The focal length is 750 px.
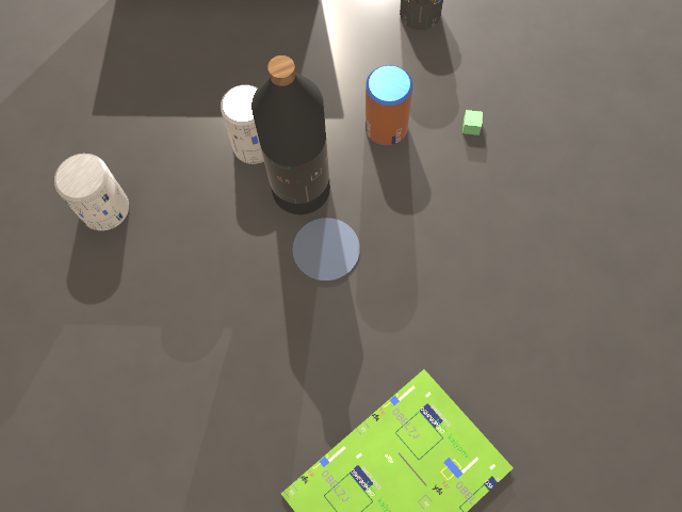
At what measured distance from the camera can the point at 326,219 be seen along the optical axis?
111.3 centimetres

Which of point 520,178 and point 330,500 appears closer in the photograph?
point 330,500

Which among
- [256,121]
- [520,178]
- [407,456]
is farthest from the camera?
[520,178]

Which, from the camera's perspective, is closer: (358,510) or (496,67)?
(358,510)

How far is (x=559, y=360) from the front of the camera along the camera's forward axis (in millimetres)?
1035

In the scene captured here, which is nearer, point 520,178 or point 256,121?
point 256,121

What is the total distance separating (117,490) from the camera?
0.988 meters

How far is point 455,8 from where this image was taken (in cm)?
124.7

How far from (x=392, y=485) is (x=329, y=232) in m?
0.367

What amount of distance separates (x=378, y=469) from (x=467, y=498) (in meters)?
0.118

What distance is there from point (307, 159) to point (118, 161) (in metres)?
0.354

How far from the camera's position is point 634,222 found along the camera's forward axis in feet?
3.625

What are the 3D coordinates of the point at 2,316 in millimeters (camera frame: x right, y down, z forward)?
(-483, 86, 1075)

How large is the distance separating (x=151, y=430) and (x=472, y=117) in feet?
2.125

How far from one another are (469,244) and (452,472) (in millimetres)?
323

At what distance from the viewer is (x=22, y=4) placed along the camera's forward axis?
126.8 cm

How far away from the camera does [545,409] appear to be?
1.012 m

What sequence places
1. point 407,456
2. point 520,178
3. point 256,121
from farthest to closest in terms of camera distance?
point 520,178
point 407,456
point 256,121

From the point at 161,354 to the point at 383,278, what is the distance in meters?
0.329

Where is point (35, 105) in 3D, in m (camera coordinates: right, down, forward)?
(-0.485, -0.240, 1.198)

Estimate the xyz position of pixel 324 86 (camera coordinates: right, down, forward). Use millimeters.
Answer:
(-26, -269, 1198)

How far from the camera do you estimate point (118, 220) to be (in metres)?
1.108

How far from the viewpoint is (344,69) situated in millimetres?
1209
